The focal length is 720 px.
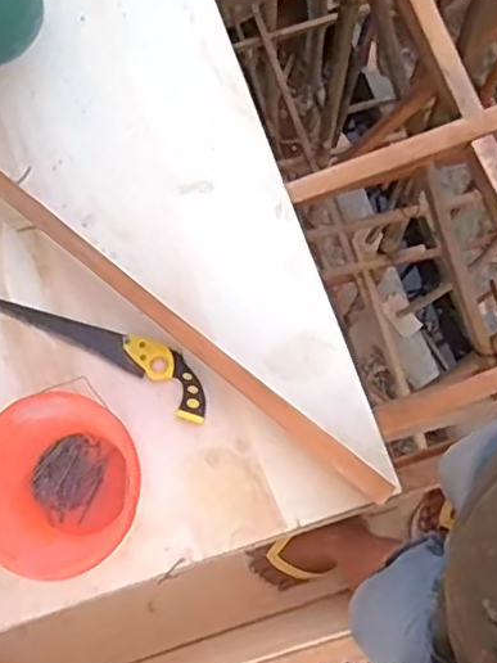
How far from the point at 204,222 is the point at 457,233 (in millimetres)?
1744

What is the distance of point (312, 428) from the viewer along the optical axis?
1.090 metres

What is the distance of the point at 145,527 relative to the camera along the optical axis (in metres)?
1.115

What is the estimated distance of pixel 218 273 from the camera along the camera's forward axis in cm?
117.7

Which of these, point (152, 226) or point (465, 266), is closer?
point (152, 226)

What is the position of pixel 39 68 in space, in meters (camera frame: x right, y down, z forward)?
(-0.383, -0.480, 1.298)

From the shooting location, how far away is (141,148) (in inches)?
49.38

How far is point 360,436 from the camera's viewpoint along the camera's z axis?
3.656 feet

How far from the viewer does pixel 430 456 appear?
45.22 inches

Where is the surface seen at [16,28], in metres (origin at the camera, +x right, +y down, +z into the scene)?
(-0.393, -0.511, 1.198)

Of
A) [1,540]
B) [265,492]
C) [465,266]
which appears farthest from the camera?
[465,266]

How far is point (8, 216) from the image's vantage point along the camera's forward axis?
1.232 meters

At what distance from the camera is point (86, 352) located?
1.178m

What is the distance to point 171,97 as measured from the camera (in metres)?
1.275

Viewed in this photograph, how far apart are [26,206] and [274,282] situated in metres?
0.423

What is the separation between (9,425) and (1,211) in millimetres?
420

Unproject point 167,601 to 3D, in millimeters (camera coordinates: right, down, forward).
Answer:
(-157, 524, 1389)

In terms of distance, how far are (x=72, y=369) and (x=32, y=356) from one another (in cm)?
7.3

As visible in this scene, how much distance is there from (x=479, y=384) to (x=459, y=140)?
1.408 ft

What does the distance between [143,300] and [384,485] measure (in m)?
0.462

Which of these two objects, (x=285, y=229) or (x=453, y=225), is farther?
(x=453, y=225)

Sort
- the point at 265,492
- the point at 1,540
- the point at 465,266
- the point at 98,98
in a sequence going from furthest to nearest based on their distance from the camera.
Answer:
1. the point at 465,266
2. the point at 98,98
3. the point at 265,492
4. the point at 1,540

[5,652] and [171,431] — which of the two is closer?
[171,431]
